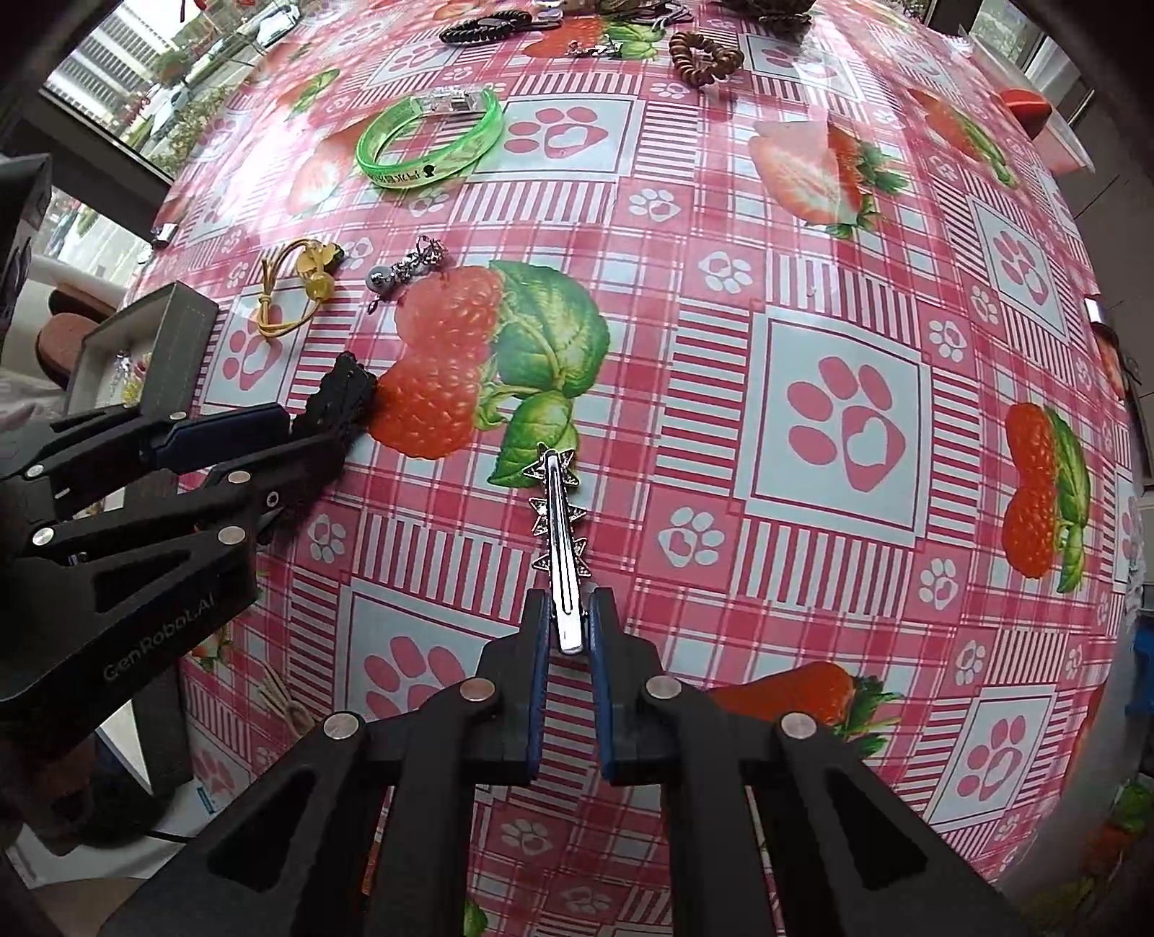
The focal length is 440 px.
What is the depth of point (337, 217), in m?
0.171
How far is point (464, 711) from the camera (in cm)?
6.8
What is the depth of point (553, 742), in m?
0.134
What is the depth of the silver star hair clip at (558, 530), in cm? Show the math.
Physical size ≈ 6.3 cm
Edge pixels: (550, 448), (571, 654)
Apparent size = √((571 - 550)² + (654 - 448)²) = 207 px
Depth = focal length · physical size / apparent size = 440 · 6.3 / 207 = 13.4 cm
